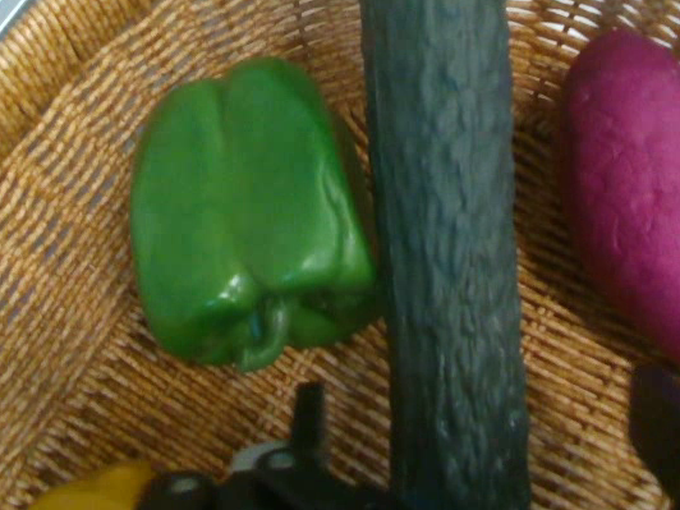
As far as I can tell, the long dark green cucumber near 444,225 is 17.9 centimetres from the camera.
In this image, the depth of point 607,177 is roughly 22.1 centimetres.
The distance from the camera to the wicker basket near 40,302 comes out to 24.5 centimetres.
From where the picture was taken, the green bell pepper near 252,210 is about 20.0 centimetres away.
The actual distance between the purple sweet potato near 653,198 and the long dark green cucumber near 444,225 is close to 7.3 centimetres.
